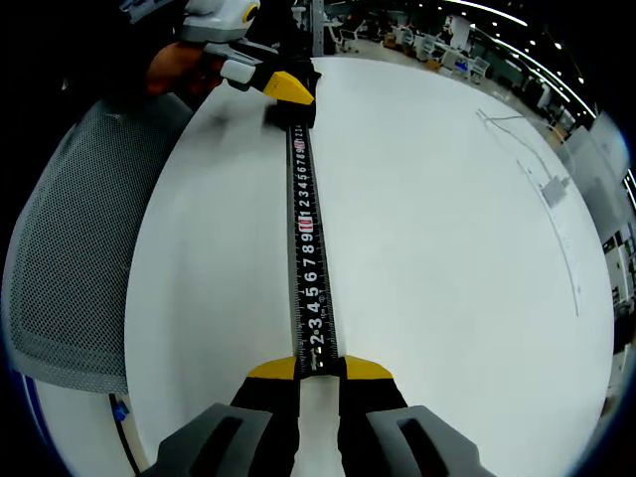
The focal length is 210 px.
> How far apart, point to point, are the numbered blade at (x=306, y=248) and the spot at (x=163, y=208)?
16.5 centimetres.
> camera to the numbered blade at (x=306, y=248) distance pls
14.0 centimetres.
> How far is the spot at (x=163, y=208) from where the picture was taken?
17.3 centimetres.
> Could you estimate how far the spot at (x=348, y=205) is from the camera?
16.3 centimetres.
